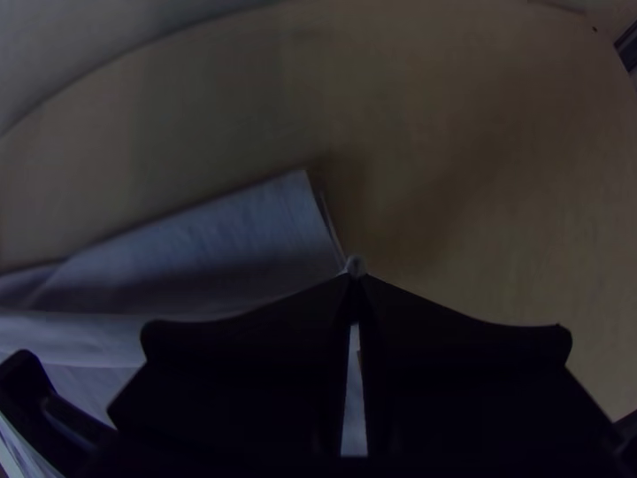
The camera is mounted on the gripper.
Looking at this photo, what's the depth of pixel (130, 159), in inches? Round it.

Maybe 7 in.

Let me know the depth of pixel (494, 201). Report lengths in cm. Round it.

Roughly 15 cm.

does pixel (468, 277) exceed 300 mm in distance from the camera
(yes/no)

No.

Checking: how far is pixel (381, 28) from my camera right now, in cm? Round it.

I'd say 16 cm.

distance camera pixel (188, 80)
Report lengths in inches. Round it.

Roughly 7 in from the viewpoint.

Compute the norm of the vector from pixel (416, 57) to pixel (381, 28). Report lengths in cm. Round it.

I get 3 cm.

